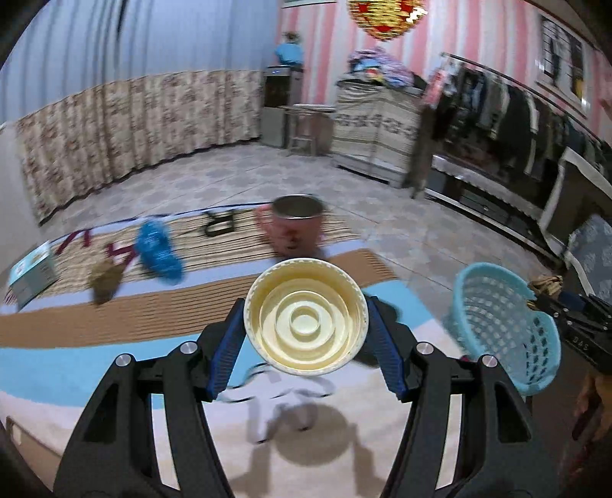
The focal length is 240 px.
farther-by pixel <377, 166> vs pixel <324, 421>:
1.821 m.
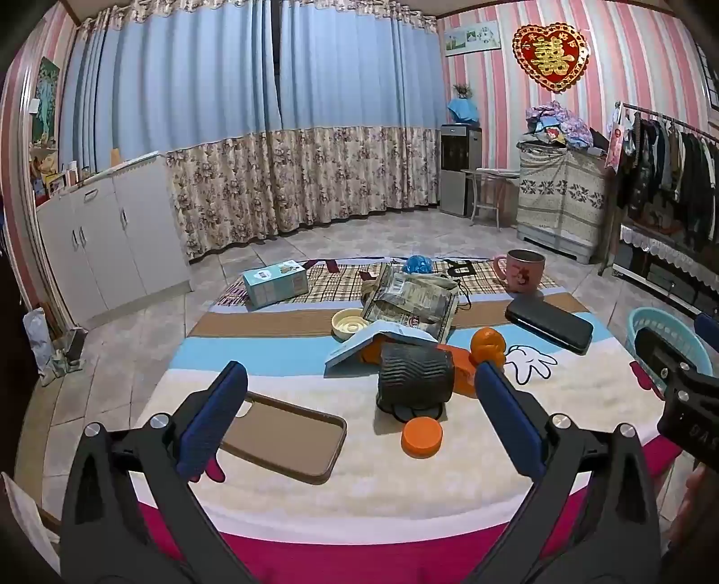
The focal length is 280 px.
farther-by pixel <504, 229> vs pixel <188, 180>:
0.629 m.
